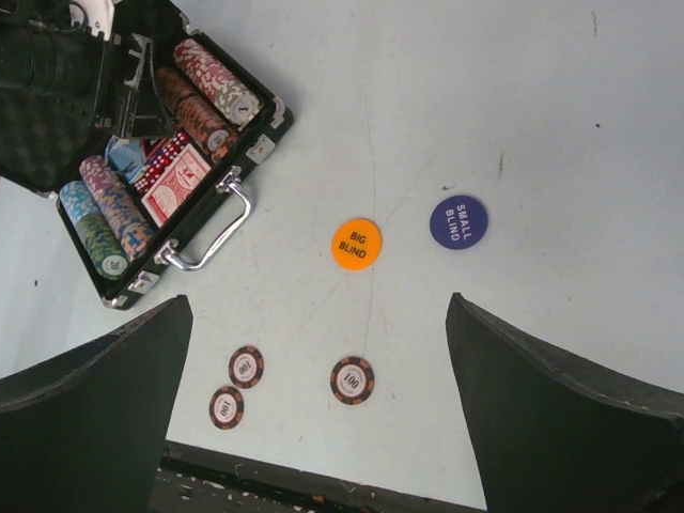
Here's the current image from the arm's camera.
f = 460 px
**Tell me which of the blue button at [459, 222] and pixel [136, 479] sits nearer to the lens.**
pixel [136, 479]

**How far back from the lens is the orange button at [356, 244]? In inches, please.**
~17in

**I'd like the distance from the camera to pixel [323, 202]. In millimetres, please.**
~456mm

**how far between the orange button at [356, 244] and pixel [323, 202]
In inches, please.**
~2in

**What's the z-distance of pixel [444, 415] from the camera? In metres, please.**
~0.36m

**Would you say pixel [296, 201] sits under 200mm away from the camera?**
no

